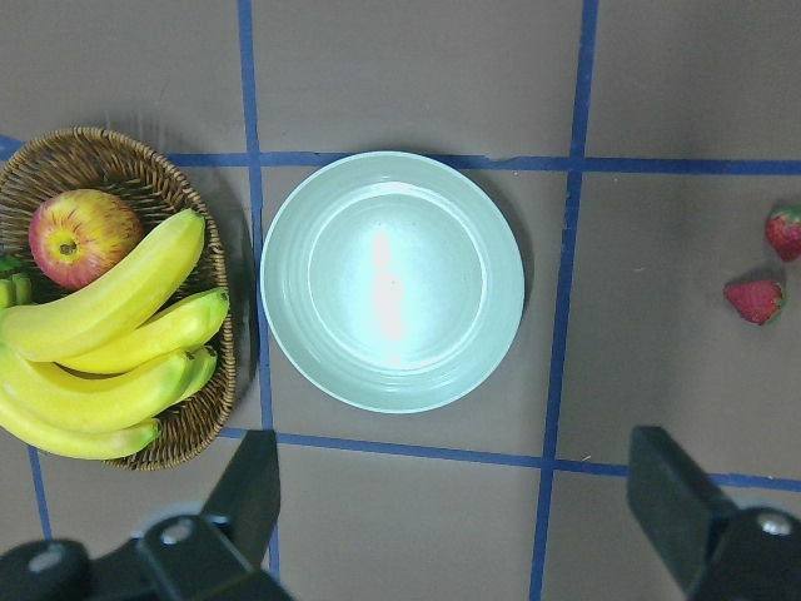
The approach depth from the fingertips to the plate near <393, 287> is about 11.5 inches.
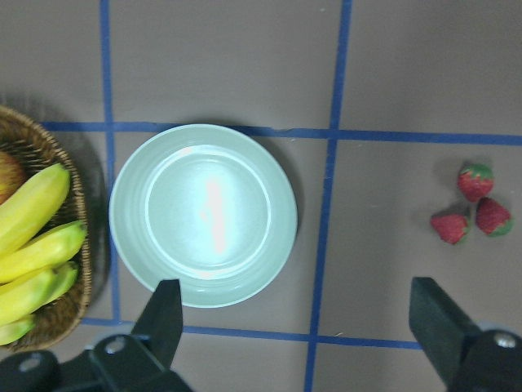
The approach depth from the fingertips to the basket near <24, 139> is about 10.0 inches.
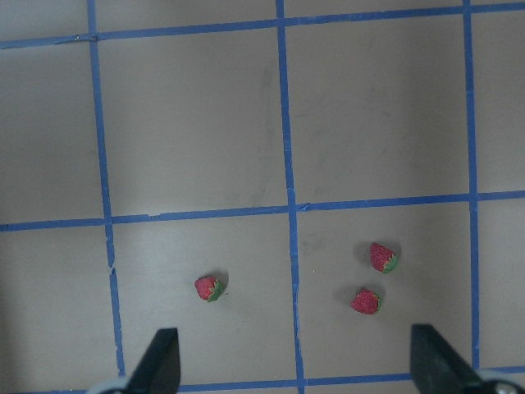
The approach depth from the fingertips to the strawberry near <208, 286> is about 12.4 inches.
